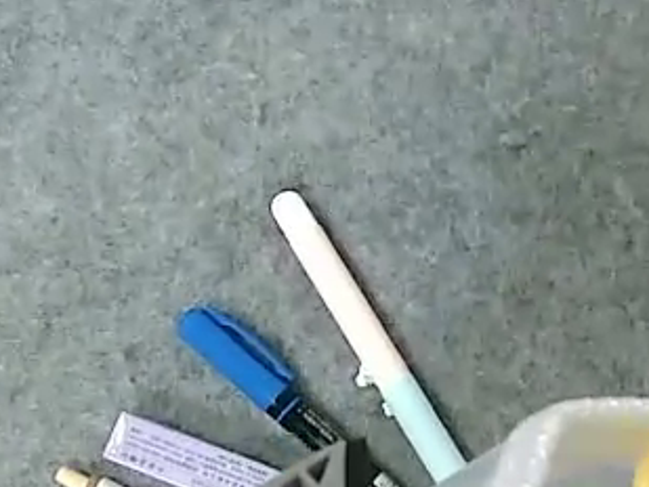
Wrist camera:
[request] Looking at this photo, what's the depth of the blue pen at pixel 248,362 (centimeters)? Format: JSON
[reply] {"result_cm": 29.7}
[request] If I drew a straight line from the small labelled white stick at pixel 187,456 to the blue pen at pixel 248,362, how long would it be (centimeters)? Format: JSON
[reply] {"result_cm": 3.4}
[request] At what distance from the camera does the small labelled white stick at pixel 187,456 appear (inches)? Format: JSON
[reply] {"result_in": 11.3}
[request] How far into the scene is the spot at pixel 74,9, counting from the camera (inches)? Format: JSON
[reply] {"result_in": 12.9}
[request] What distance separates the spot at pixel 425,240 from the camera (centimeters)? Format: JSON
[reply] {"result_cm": 31.0}
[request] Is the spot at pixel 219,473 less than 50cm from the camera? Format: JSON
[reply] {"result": true}
